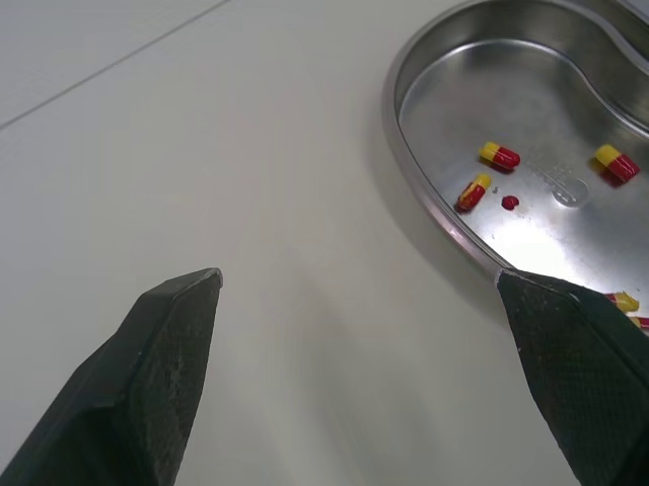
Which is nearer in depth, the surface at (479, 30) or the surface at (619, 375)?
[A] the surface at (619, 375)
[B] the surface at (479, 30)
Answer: [A] the surface at (619, 375)
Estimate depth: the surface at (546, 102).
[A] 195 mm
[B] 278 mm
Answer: [A] 195 mm
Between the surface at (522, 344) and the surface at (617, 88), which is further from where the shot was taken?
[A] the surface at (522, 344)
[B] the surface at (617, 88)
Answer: [B] the surface at (617, 88)
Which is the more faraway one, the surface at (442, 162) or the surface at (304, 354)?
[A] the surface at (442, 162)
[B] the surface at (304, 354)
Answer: [A] the surface at (442, 162)
